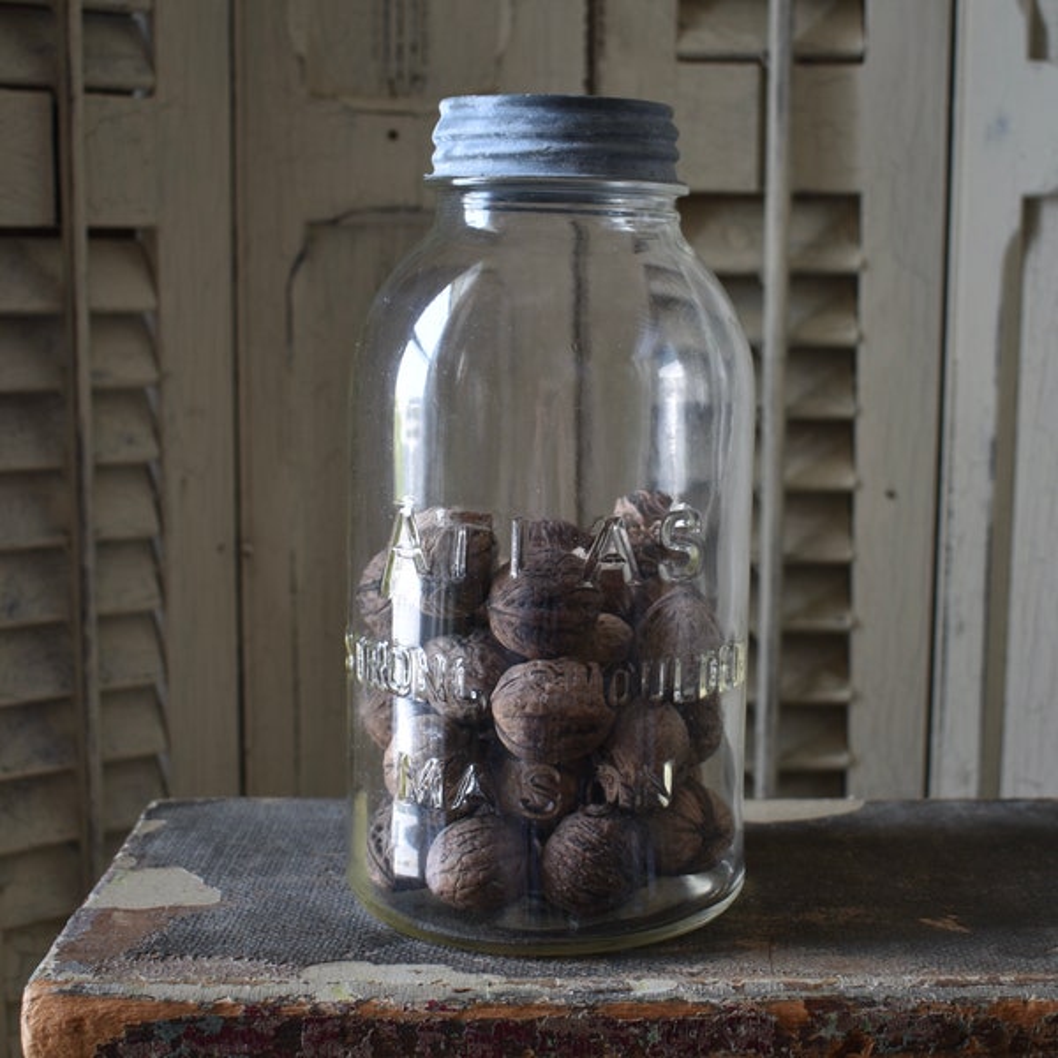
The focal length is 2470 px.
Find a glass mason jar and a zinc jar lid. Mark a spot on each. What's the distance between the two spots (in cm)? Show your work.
Glass mason jar: pixel (551, 547), depth ≈ 68.1 cm
Zinc jar lid: pixel (554, 138), depth ≈ 66.5 cm
Difference across the image ≈ 11.0 cm
Depth difference = 68.1 − 66.5 = 1.6 cm
Total distance = √(difference across the image² + depth difference²) = √(11.0² + 1.6²) = 11.1 cm
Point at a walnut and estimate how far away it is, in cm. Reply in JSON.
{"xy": [551, 709], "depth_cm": 66.3}
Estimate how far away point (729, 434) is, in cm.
73.7
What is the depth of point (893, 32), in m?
0.99
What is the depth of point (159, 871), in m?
0.74
